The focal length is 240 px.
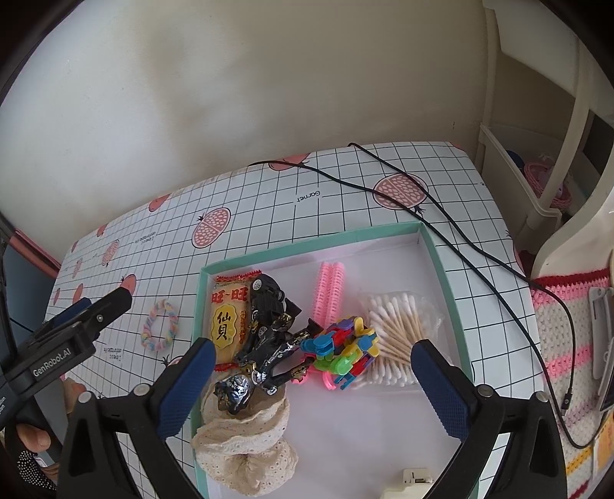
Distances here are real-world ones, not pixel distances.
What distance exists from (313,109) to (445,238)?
0.986 feet

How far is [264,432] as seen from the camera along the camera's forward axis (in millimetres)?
133

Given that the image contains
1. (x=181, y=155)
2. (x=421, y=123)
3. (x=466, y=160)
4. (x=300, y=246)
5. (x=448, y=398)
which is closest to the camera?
(x=448, y=398)

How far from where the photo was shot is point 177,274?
0.940ft

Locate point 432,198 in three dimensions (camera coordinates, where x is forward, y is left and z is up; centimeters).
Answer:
(22.9, -13.4, 8.1)

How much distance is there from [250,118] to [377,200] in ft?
0.921

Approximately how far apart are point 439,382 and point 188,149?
1.748 feet

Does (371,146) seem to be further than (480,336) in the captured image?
Yes

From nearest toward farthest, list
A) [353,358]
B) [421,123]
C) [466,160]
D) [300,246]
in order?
[353,358]
[300,246]
[466,160]
[421,123]

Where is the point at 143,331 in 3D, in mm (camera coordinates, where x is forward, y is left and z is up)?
(258, 232, -84)

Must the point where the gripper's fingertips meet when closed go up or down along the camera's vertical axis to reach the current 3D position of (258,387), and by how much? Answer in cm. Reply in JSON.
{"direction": "down", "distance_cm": 5.0}

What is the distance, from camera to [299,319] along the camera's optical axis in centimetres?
21.1

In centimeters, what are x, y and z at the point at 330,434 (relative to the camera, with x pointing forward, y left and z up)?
(15.7, -1.5, -13.2)

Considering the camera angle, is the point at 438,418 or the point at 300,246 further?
the point at 300,246

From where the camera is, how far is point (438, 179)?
0.822ft

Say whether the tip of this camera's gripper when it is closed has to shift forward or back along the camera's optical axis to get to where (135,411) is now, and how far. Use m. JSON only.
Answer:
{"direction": "back", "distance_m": 0.080}

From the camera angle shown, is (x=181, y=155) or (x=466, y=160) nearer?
(x=466, y=160)

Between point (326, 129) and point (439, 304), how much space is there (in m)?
0.346

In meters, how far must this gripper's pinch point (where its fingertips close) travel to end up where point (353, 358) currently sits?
0.028

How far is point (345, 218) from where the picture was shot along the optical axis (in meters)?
0.256

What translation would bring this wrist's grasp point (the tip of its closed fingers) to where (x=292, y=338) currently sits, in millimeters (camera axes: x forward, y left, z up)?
(31, 14, -11)

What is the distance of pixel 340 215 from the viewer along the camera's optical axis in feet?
0.852

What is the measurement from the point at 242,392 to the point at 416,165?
321 mm

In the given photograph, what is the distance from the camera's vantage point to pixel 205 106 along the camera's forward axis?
31.5cm

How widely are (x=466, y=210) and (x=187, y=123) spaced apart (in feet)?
1.576

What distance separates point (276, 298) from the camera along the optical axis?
21.1cm

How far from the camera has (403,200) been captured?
0.812 feet
